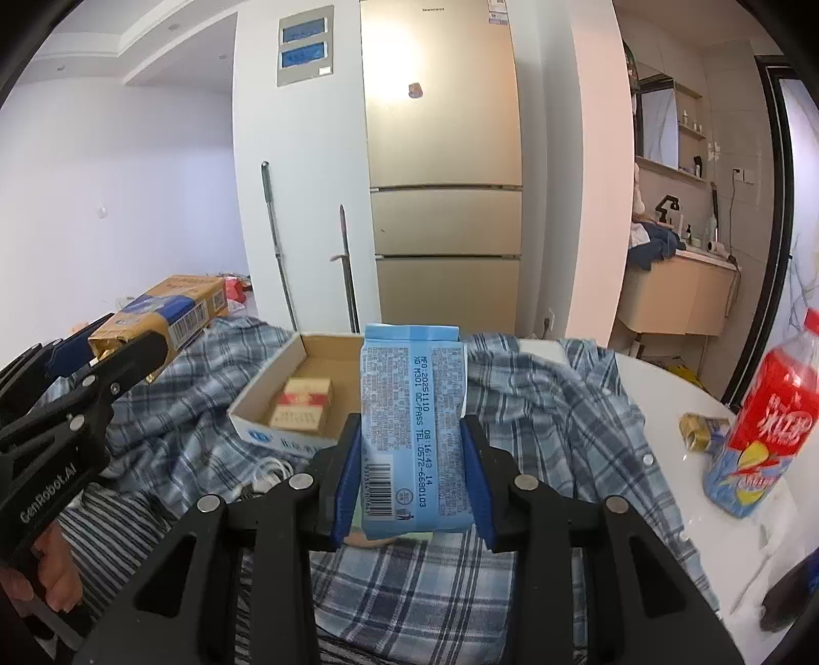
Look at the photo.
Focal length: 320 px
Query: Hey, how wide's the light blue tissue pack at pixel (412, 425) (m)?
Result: 0.035
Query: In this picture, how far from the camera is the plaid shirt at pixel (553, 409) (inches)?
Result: 12.9
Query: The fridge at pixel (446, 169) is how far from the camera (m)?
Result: 0.928
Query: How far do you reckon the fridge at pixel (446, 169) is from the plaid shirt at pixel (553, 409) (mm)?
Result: 885
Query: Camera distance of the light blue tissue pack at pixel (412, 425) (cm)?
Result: 10.7
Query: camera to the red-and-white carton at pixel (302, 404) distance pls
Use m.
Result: 0.333
